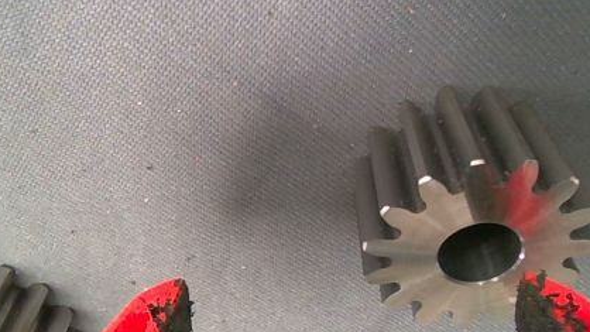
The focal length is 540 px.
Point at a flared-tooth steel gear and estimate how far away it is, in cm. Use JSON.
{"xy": [470, 201], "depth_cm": 9.0}
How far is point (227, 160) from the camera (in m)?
0.114
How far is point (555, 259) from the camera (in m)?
0.098
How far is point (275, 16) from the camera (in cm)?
9.7
